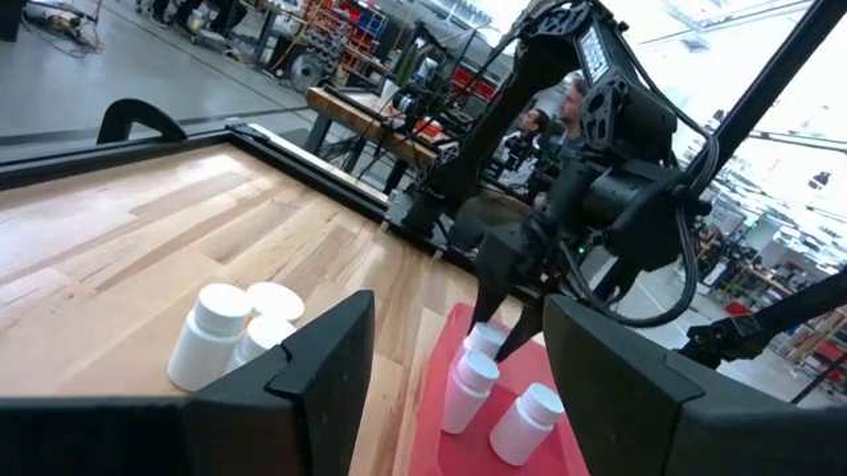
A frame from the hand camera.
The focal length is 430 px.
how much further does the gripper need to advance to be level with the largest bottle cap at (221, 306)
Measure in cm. about 15.6 cm
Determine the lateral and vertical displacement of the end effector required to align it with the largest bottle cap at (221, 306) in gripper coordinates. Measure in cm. left: 14.7 cm and down: 8.3 cm
